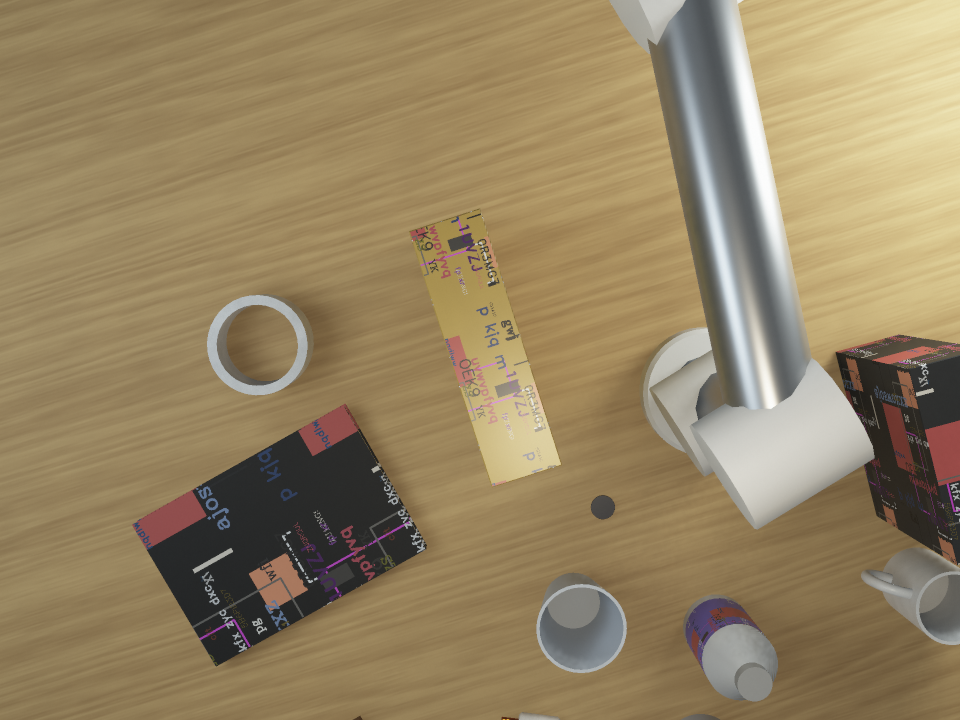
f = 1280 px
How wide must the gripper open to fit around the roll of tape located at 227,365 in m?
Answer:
0.10
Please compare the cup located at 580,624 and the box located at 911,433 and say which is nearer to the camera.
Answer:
box
